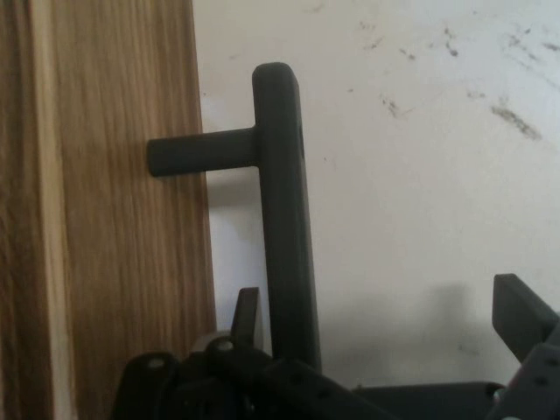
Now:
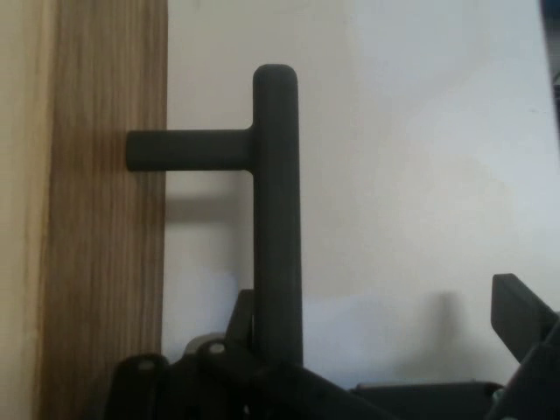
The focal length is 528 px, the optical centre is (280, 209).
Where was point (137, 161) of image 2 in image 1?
moved
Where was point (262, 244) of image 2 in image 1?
moved
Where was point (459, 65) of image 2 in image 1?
out of view
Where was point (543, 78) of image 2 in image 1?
out of view
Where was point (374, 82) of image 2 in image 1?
out of view
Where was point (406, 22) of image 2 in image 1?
out of view
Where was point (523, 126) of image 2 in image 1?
out of view
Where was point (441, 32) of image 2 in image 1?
out of view
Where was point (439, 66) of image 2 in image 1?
out of view
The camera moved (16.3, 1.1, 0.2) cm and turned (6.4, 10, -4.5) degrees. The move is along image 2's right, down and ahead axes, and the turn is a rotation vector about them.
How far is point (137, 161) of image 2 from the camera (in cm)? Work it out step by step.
Same point in image 1: it moved, so can't triangulate
Depth ≈ 15.4 cm
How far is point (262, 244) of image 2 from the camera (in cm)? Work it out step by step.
Same point in image 1: it moved, so can't triangulate
Depth ≈ 14.0 cm
